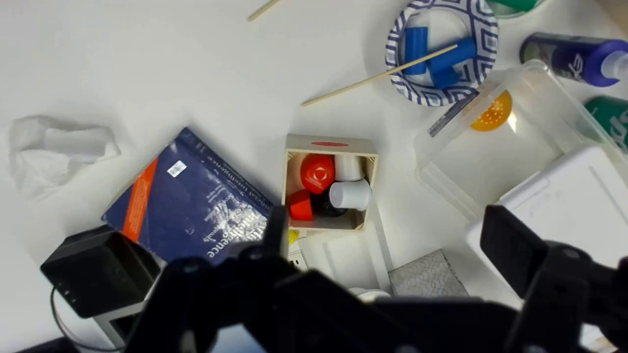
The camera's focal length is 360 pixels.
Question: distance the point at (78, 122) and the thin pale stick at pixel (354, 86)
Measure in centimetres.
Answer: The distance is about 41.4cm.

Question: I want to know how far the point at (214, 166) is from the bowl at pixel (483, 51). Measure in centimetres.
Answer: Straight line: 39.8cm.

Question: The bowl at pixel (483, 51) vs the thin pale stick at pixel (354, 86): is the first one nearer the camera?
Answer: yes

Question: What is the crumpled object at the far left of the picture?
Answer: It is a crumpled piece of thin white material, resembling a tissue or a plastic bag.

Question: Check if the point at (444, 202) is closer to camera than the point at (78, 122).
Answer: no

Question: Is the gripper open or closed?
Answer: It appears to be open.

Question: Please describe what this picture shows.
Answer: The picture shows a white tabletop viewed from above, holding a dark blue book, a small box of red, white and black items, a patterned paper bowl or plate with blue pieces, clear plastic containers and other assorted objects, with dark gripper parts along the lower edge.

